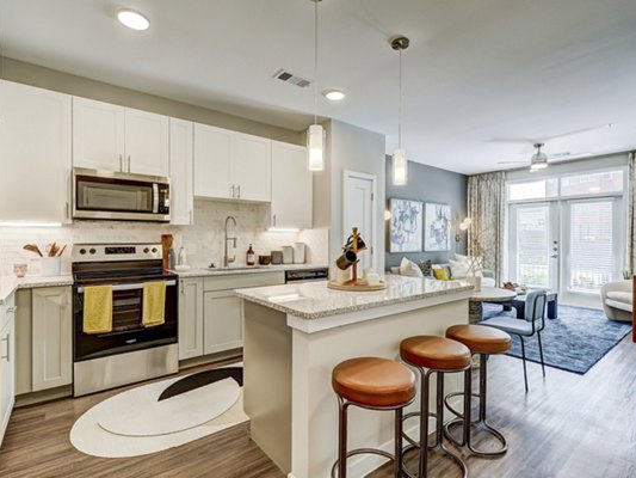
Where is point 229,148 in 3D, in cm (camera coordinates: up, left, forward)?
(102, 100, 375)

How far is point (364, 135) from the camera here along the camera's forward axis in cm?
460

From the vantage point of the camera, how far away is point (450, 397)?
2398mm

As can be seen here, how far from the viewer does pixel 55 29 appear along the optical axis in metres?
2.40

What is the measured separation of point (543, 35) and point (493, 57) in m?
0.37

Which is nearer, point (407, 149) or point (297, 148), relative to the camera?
point (297, 148)

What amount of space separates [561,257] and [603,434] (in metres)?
5.28

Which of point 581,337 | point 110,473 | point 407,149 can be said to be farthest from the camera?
point 407,149

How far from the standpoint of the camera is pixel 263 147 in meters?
4.01

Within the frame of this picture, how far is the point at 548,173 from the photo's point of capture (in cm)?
657

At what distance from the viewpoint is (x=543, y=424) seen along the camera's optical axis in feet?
7.53

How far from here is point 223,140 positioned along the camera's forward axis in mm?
3707

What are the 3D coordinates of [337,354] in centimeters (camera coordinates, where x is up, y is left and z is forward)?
(-60, -10, 172)

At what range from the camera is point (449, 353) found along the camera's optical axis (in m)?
1.74

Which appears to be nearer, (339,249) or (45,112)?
(45,112)

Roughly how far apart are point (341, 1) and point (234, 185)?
86.8 inches

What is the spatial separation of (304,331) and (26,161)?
107 inches

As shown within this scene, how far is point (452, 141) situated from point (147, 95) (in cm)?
421

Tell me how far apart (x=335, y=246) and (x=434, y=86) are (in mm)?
2085

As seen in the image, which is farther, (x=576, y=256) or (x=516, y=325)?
(x=576, y=256)

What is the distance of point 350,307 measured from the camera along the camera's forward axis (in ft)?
5.42

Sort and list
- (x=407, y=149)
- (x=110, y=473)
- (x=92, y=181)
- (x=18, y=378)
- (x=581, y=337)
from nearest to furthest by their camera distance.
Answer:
(x=110, y=473) → (x=18, y=378) → (x=92, y=181) → (x=581, y=337) → (x=407, y=149)

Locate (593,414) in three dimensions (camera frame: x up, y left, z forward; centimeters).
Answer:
(-128, -202, 244)
